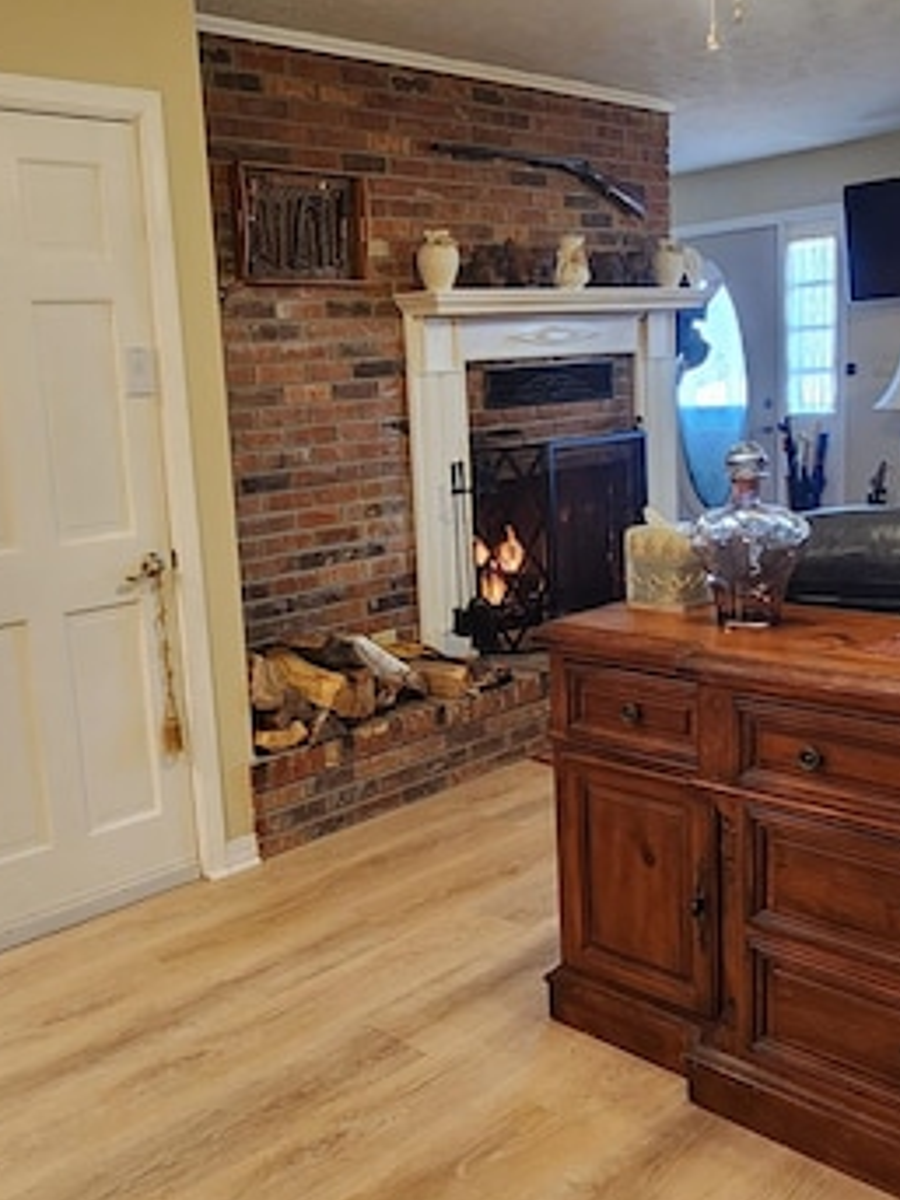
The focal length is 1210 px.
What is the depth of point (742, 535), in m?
2.262
